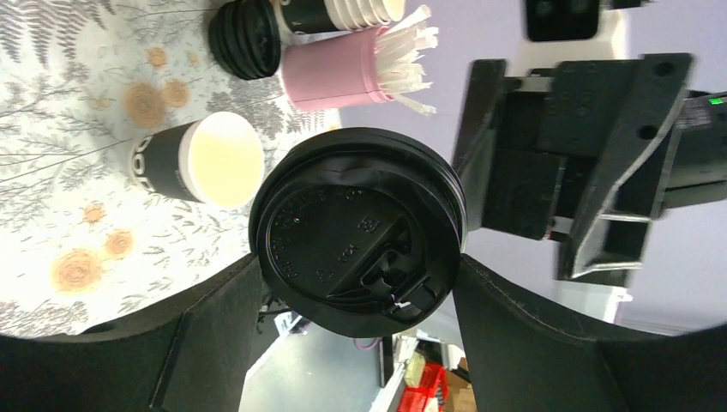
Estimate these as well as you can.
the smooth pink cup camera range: 53 cm
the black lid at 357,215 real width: 8 cm
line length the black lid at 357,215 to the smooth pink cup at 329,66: 45 cm
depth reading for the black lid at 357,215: 13 cm
